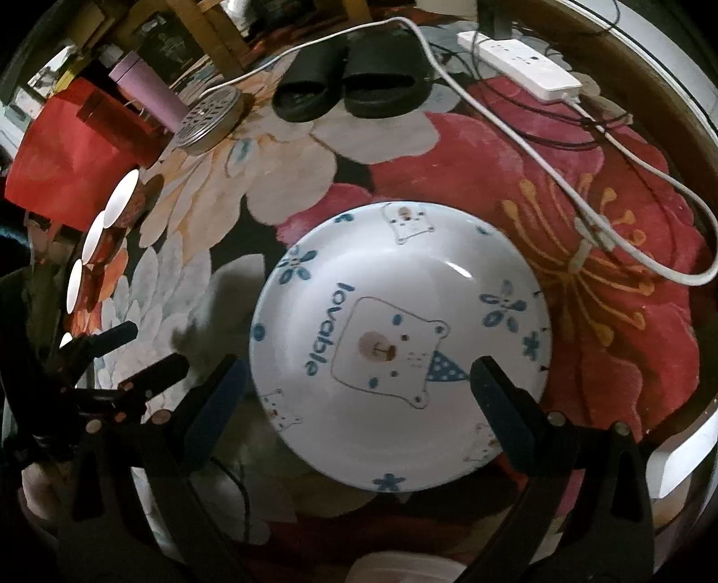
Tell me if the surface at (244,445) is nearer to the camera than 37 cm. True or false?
True
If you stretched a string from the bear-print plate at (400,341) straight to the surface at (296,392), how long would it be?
8.1 cm
